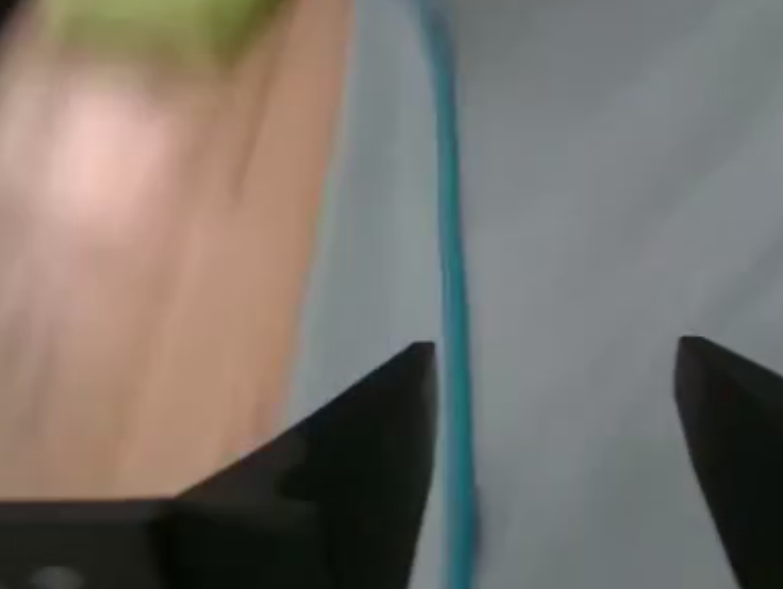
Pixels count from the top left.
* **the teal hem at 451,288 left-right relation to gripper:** left
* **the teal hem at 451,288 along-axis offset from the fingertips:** 8.4 centimeters
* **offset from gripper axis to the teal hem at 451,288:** 2.2 centimeters left and 2.1 centimeters down
